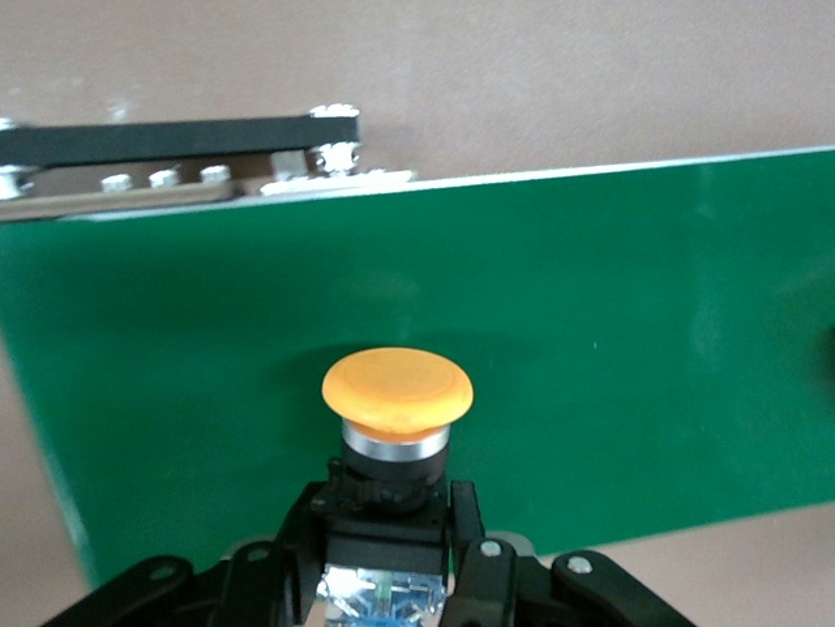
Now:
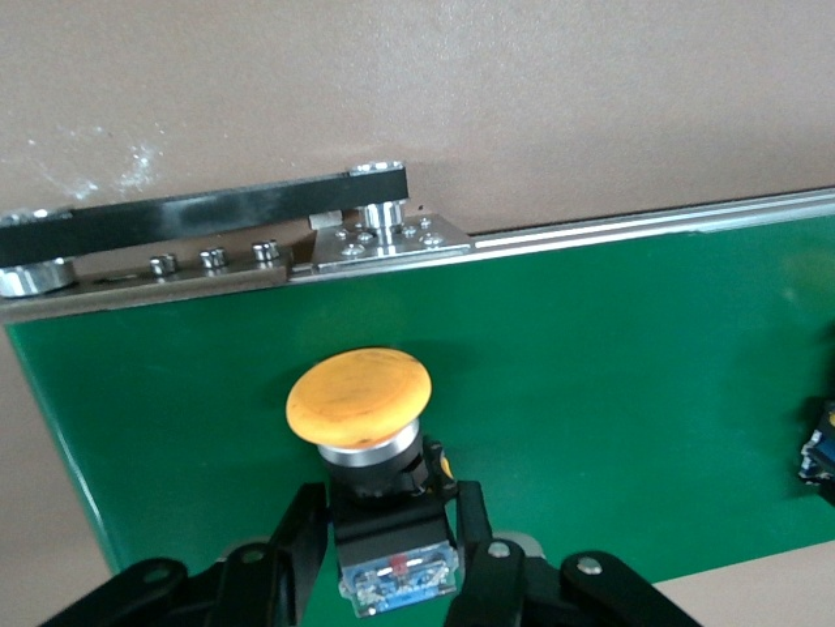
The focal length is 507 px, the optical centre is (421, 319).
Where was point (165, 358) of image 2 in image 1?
[112, 269]
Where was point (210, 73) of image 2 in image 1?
[185, 32]
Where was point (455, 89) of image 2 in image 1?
[416, 56]
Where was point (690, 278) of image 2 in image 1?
[626, 219]
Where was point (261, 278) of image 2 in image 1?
[206, 196]
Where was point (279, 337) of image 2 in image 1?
[221, 253]
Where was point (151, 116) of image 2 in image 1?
[129, 70]
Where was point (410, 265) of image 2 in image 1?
[346, 188]
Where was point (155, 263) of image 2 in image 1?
[107, 181]
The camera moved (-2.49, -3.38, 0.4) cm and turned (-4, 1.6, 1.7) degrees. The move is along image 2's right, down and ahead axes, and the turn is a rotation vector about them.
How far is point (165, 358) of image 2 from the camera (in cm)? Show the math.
Same point in image 1: (112, 269)
Lens distortion: small
Corrected for the turn = (112, 269) rotated by (4, -1.6, -1.7) degrees = (87, 241)
Parallax in y = 241 - 358 = -117 px
Pixels from centre = 241 - 319 = -78 px
Depth = (focal length * move down - pixels from centre * move ahead) / parallax = (507 * (-3.38) - (-78) * 0.4) / (-117) = (-1713.66 - (-31.2)) / (-117) = -1682.46 / (-117) = 14.4 cm
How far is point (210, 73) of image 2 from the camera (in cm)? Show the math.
Same point in image 1: (185, 32)
Lens distortion: small
Corrected for the turn = (185, 32) rotated by (4, -1.6, -1.7) degrees = (147, -13)
Parallax in y = -13 - 73 = -86 px
Pixels from centre = -13 - 319 = -332 px
Depth = (focal length * move down - pixels from centre * move ahead) / parallax = (507 * (-3.38) - (-332) * 0.4) / (-86) = (-1713.66 - (-132.8)) / (-86) = -1580.86 / (-86) = 18.4 cm
